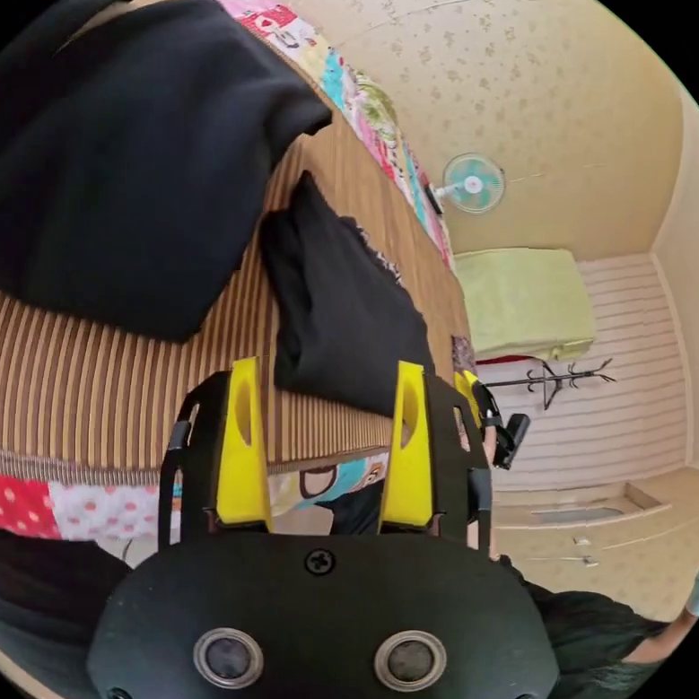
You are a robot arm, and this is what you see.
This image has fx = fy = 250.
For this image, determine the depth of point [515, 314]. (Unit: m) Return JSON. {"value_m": 1.924}
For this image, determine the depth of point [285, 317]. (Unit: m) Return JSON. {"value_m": 0.255}
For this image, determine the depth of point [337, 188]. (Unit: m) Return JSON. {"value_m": 0.439}
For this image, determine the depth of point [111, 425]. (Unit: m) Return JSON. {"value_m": 0.114}
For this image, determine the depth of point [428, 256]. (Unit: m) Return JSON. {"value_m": 0.926}
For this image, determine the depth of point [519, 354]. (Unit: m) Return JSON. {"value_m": 2.035}
